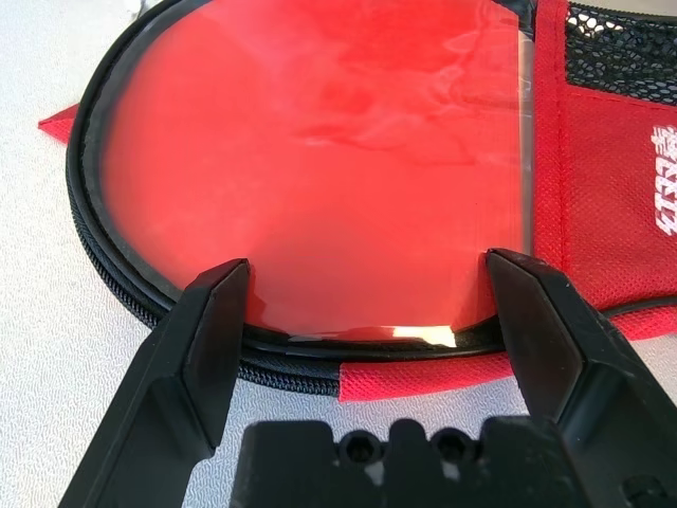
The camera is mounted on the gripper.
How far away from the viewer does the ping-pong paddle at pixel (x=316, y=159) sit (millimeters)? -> about 142 millimeters
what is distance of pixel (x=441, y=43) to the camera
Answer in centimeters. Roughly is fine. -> about 16 centimeters
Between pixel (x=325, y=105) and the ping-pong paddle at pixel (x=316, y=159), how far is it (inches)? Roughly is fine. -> about 1 inch
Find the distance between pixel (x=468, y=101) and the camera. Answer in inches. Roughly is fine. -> about 6 inches
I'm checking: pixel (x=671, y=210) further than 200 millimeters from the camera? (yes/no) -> no
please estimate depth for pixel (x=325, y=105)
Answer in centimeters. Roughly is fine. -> about 15 centimeters
